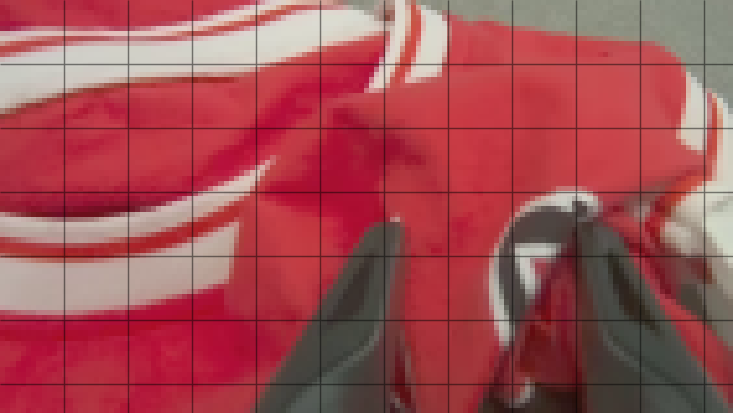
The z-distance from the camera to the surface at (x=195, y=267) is 5.6 in.
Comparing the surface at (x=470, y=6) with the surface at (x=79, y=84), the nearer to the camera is the surface at (x=79, y=84).
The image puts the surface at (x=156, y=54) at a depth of 6.2 in.
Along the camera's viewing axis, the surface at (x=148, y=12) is 6.6 in out.
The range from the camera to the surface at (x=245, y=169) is 6.0 in.
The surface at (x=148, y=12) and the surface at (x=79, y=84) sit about 1.1 in from each other.
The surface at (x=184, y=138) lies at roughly 6.0 in from the camera.
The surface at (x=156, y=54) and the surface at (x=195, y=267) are 2.0 in apart.
